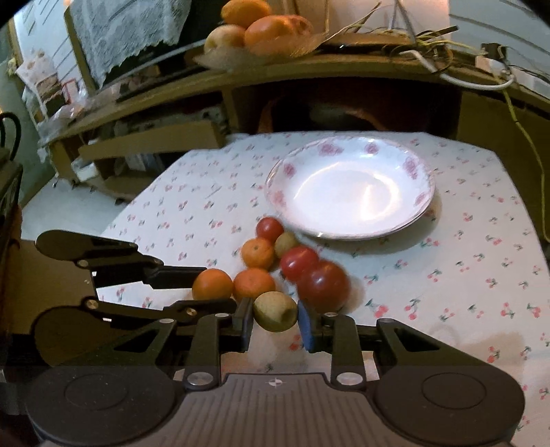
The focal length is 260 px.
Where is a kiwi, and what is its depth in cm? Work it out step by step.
Location: (275, 311)
Endpoints: (275, 291), (275, 332)
Size in the image = 332 - 291 = 41 px
Physical size: about 2.2 cm
Distance = focal length * physical size / size in the image = 260 * 2.2 / 41 = 14.0 cm
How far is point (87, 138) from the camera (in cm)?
66.4
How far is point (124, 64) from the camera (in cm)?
57.9
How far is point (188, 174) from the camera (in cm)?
38.6
